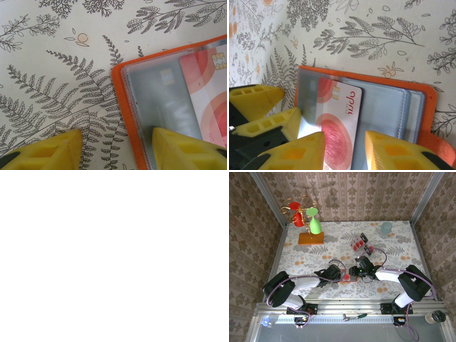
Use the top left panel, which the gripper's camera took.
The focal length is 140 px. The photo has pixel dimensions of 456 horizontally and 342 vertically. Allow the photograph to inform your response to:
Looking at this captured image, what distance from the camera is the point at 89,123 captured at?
0.10 metres

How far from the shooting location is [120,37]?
0.11m

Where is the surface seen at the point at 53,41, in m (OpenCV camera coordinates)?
(-0.046, -0.032, 0.103)

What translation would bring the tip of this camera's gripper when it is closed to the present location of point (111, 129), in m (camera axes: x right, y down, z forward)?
(-0.004, -0.003, 0.004)

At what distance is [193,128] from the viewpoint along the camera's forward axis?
98 mm

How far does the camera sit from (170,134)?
0.262 ft

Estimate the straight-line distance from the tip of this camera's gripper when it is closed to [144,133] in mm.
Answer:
19

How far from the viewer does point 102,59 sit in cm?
10.4

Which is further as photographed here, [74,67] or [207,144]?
[74,67]

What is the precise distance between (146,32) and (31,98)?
9.9 centimetres

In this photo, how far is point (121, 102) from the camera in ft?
0.32

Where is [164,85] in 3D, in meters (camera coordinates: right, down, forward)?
(0.036, 0.000, 0.099)

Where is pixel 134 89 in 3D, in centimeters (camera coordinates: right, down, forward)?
(1.4, 0.3, 9.8)

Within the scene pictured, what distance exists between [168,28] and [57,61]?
9.0cm

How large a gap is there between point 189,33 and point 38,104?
0.13 metres

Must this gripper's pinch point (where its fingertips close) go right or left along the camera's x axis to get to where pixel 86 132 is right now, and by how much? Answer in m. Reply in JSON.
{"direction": "left", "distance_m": 0.021}

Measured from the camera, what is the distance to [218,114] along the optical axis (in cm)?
9.9

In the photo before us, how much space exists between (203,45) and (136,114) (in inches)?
2.94

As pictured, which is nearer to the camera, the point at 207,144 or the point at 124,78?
the point at 207,144

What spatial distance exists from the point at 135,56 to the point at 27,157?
0.291 feet

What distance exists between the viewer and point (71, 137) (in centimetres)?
7.8

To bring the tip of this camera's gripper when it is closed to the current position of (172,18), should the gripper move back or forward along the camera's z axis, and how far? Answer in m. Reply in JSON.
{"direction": "forward", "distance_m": 0.018}

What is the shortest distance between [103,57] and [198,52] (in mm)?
71

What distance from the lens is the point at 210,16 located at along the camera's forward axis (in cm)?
11.4

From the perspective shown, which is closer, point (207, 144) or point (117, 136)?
point (207, 144)
